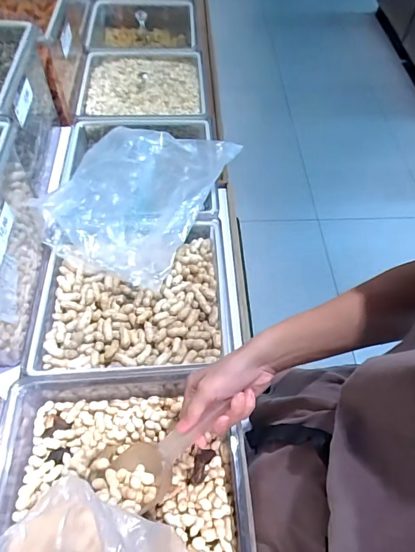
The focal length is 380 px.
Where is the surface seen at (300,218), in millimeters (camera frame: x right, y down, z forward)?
(496, -302, 2048)

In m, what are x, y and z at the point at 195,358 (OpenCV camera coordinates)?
(-0.018, 0.125, 0.571)

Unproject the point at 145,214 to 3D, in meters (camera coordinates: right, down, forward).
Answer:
(-0.110, -0.108, 0.711)

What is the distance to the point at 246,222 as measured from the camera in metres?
2.020

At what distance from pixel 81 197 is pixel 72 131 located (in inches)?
12.80

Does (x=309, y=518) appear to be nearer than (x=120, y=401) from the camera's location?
Yes

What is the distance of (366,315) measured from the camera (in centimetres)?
40.3

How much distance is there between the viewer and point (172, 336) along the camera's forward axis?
0.599 metres

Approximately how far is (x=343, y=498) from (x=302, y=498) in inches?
3.55

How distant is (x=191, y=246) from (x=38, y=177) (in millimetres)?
300

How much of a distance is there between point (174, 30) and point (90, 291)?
1077mm

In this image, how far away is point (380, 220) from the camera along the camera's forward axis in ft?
6.789

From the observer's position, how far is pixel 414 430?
231 mm

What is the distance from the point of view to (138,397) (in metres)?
0.562

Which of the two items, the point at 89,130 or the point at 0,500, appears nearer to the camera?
the point at 0,500

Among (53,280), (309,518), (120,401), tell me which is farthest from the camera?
(53,280)

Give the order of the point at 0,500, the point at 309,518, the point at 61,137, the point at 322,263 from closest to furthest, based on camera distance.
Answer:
the point at 309,518 < the point at 0,500 < the point at 61,137 < the point at 322,263

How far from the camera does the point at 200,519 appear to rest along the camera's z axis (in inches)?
17.46

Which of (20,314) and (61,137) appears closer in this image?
(20,314)

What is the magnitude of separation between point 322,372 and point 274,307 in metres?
1.662

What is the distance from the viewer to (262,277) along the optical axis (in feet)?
6.779

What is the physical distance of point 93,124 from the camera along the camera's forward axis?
89.8cm

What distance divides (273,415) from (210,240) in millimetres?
354
